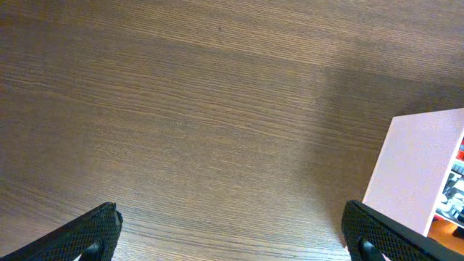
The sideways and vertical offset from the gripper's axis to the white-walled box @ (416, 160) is 18.7 centimetres to the right and 5.9 centimetres down.
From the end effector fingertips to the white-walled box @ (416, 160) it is 23.5 centimetres.
